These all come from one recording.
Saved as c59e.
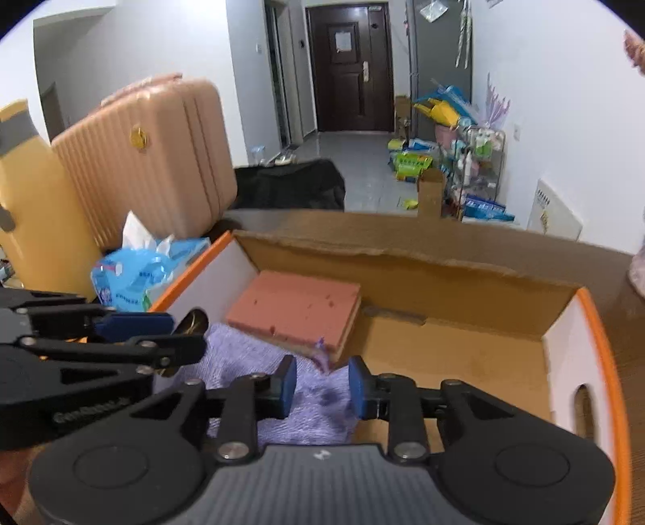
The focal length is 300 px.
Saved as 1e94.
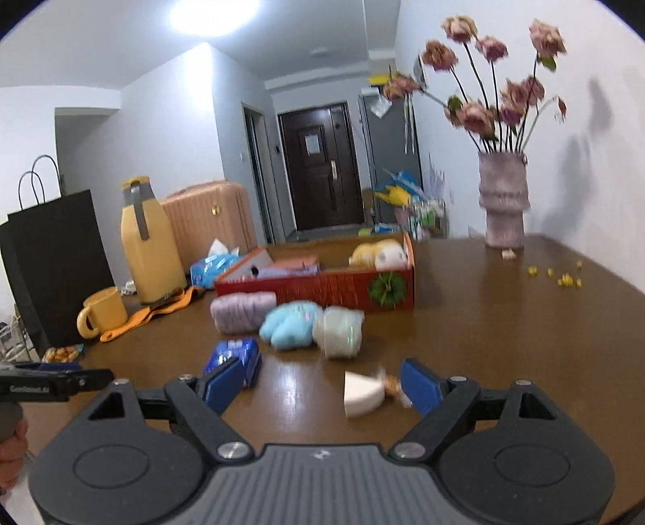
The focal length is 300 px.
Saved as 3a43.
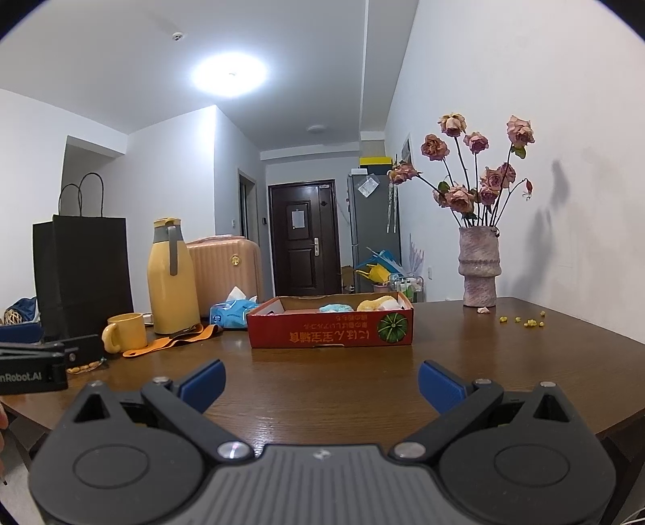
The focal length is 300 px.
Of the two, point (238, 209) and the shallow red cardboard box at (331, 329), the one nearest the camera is the shallow red cardboard box at (331, 329).
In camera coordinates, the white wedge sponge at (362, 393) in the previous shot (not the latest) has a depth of 0.27 meters.
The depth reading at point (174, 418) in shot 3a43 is 0.07 meters.
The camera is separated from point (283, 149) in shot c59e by 3.31 meters.
